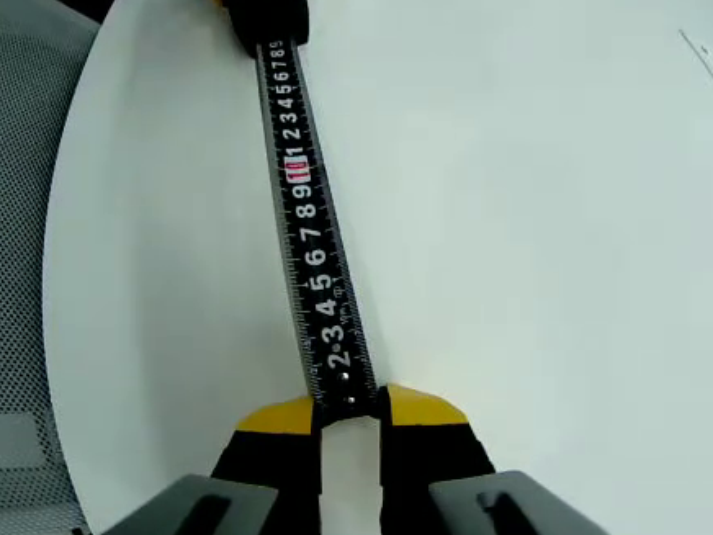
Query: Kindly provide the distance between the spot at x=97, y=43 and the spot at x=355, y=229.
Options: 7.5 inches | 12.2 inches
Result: 12.2 inches
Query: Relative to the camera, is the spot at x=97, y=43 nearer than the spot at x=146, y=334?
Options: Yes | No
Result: No
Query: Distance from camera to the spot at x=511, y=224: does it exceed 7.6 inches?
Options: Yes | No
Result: No
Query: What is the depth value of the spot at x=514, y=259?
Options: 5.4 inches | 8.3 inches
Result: 5.4 inches
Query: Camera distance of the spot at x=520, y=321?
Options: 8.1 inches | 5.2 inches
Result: 5.2 inches
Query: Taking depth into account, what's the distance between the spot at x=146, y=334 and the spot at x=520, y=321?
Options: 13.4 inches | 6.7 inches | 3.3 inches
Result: 6.7 inches
